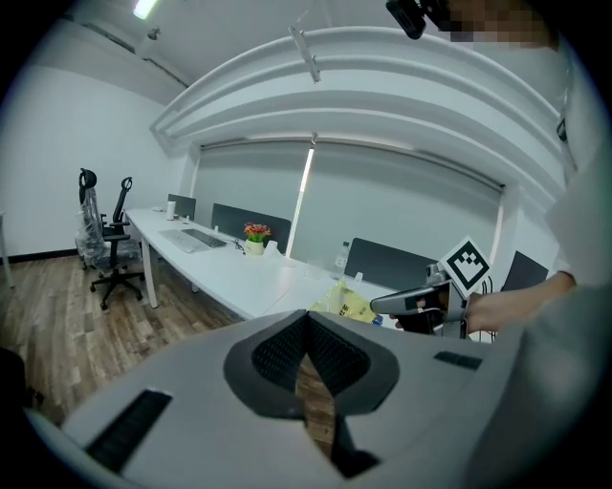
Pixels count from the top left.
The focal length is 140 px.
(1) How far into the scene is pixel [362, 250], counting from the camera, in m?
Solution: It's roughly 0.801 meters from the lens.
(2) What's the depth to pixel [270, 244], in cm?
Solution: Depth: 87.7 centimeters.
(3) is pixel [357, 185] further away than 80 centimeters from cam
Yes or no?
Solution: Yes
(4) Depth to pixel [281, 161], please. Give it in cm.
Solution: Roughly 126.1 centimeters from the viewpoint.
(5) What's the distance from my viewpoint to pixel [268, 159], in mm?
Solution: The depth is 1310 millimeters.
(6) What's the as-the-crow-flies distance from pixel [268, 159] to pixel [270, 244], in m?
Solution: It's about 0.952 meters.
